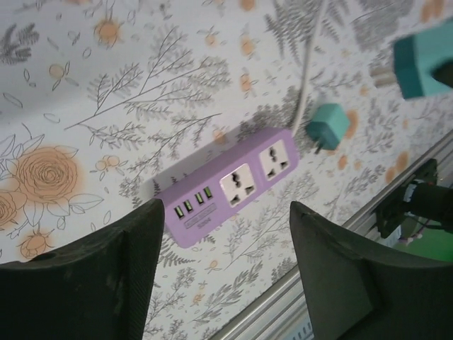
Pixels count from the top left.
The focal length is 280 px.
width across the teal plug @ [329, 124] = 45 mm
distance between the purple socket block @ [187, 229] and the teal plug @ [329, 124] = 207 mm
